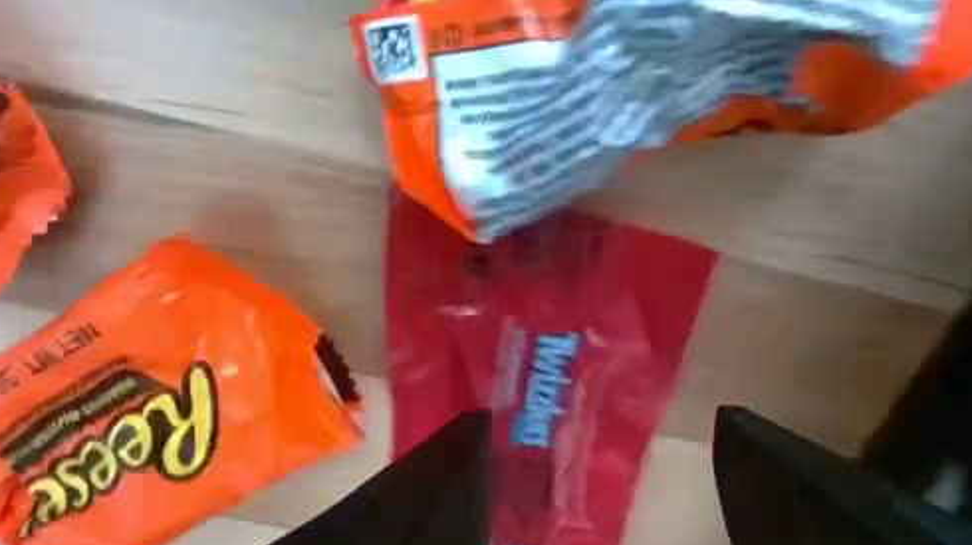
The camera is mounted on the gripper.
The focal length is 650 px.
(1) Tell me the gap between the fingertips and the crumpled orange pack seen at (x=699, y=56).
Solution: About 2.4 in
